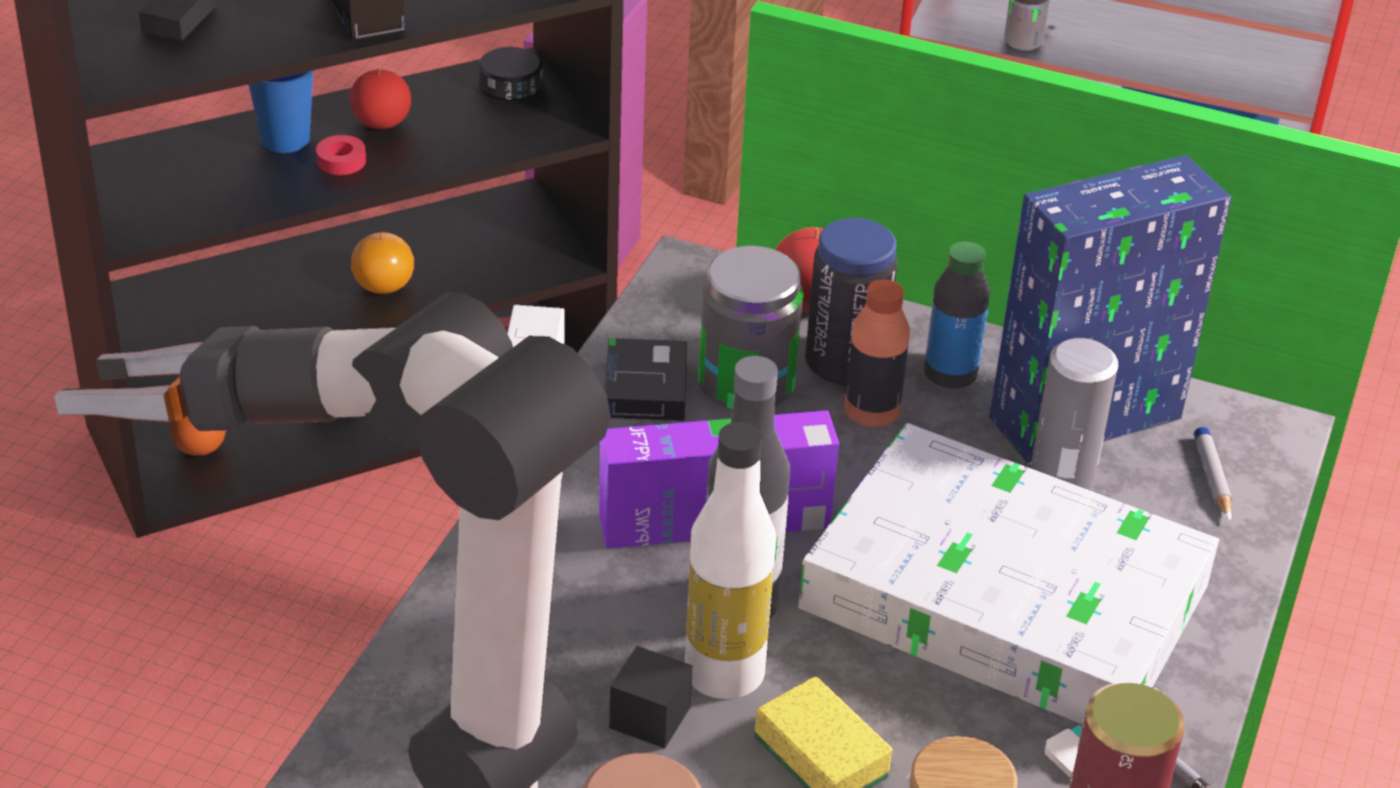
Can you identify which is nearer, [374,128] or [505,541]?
[505,541]

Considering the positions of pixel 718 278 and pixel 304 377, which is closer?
pixel 304 377

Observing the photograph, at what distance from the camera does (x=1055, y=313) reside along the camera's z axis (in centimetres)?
183.9

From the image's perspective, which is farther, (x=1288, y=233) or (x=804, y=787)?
(x=1288, y=233)

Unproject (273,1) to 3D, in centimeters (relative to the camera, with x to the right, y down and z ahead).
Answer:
(-52.0, -47.8, 284.2)

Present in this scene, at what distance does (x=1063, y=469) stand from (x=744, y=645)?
13.55 inches

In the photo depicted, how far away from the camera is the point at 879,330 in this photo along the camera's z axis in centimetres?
190.9

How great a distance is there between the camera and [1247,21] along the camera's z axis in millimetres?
3605

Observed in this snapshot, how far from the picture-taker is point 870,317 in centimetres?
191.1

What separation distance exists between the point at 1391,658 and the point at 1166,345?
1.238 meters

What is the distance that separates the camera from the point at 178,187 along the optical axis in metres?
2.907

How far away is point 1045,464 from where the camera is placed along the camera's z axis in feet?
6.192

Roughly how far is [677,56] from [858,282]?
2.167 m

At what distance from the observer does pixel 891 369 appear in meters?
1.931

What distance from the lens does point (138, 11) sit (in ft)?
9.225

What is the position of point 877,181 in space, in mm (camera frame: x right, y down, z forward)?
(178, -213, 2337)

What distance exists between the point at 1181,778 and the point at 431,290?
65.32 inches
